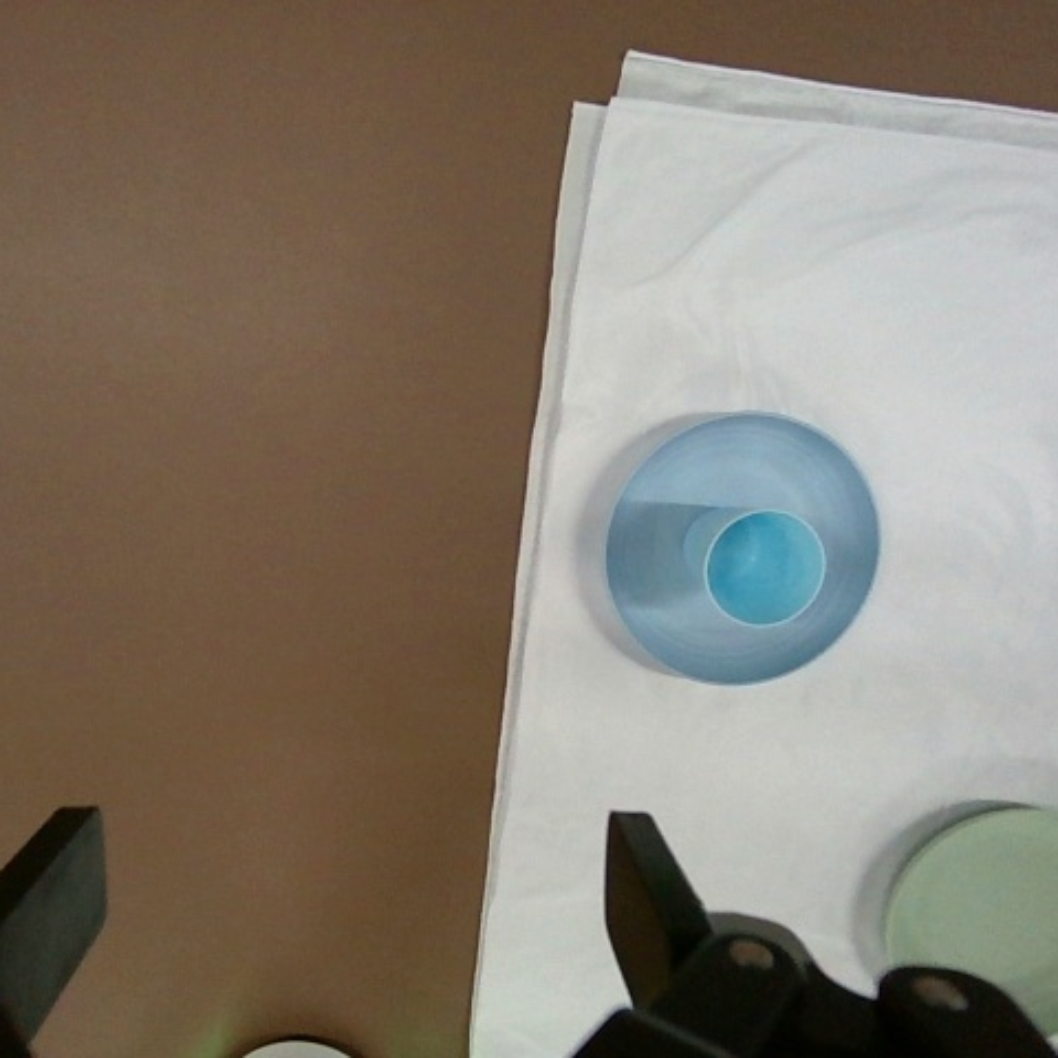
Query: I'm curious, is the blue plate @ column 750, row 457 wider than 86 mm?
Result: Yep.
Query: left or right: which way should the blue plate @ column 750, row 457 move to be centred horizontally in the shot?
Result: Left.
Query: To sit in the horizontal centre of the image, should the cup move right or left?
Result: Left.
